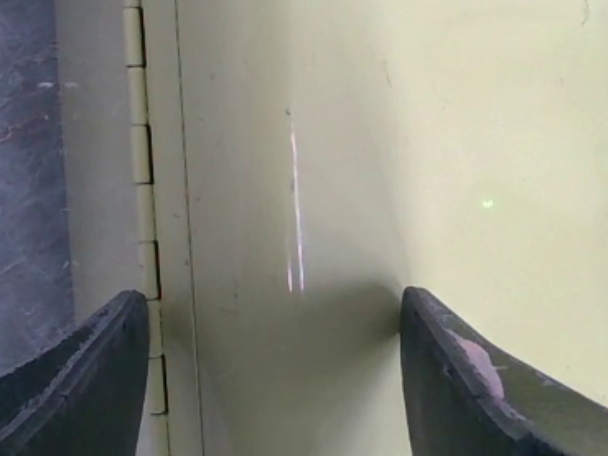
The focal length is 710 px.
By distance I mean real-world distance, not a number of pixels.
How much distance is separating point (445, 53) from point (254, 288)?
0.067 meters

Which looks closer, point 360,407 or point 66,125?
point 360,407

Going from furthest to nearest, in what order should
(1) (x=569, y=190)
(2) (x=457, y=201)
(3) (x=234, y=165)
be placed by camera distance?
(1) (x=569, y=190) > (2) (x=457, y=201) > (3) (x=234, y=165)

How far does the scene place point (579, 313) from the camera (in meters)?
0.183

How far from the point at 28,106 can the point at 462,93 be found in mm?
211

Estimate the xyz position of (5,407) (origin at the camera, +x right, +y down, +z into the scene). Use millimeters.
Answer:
(-36, 22, 84)

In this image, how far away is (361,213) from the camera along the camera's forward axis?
5.68 inches

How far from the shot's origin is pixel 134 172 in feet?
0.495

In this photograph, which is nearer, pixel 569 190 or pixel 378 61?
pixel 378 61

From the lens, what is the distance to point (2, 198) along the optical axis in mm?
299

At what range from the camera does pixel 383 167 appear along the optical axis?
0.147 metres

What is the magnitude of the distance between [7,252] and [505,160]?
0.221 m

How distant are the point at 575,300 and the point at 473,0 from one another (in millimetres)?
79

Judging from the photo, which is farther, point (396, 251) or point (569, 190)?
point (569, 190)

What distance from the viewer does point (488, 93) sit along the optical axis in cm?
16.3

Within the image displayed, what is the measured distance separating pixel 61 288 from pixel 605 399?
0.222 meters

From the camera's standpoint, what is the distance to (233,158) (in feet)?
0.448

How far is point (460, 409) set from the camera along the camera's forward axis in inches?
3.82

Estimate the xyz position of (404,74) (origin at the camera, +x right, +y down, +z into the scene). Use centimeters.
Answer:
(2.1, -3.2, 14.9)

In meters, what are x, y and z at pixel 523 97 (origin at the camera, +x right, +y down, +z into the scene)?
(0.052, -0.031, 0.170)

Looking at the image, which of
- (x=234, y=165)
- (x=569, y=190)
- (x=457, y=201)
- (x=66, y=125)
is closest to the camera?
(x=234, y=165)

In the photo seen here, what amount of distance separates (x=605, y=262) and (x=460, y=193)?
0.184 feet

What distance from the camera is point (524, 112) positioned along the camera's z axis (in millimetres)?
170
